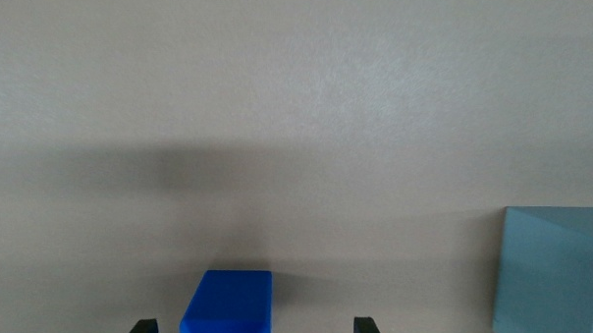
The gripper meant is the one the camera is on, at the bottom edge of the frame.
Operator: Can you see if the block @ (544, 302) is left of the fingertips?
Robot: no
Operator: How far is the block @ (544, 302) from me, looking through this camera? Use mm.
Robot: 210 mm
